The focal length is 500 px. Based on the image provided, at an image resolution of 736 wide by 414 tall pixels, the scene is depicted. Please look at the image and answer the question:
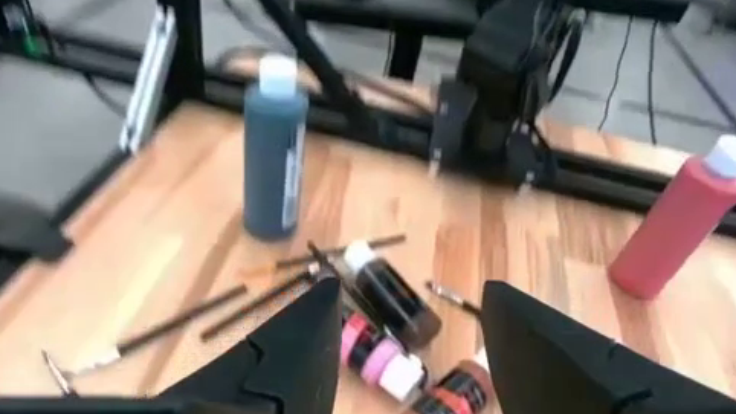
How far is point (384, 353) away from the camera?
347mm

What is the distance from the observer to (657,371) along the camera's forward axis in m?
0.066

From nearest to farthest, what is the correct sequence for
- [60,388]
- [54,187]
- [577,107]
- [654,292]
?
[60,388]
[654,292]
[54,187]
[577,107]

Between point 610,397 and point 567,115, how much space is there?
274.7cm

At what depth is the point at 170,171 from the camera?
0.499 meters

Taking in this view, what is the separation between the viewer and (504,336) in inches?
3.61

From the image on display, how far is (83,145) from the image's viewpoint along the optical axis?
1.753 meters

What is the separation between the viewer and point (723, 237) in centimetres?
57.2

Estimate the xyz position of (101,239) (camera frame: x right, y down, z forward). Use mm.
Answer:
(-228, 27, 421)

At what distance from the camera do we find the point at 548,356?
0.247 ft

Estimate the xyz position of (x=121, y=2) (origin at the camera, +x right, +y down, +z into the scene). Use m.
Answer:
(-1.324, -1.097, 2.657)

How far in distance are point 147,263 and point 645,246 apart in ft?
1.441

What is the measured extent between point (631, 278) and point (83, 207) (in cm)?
51.4

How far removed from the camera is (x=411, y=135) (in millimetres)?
586

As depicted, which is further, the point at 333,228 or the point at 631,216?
the point at 631,216

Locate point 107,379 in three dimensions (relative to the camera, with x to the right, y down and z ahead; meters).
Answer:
(-0.176, 0.117, 0.332)

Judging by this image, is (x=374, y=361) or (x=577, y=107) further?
(x=577, y=107)

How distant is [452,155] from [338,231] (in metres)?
0.177

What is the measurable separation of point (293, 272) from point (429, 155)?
232 millimetres

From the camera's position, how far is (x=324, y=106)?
0.611 meters

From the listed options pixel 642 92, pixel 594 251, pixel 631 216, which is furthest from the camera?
pixel 642 92

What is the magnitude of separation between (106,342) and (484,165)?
0.411 m

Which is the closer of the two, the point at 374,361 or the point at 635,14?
the point at 374,361
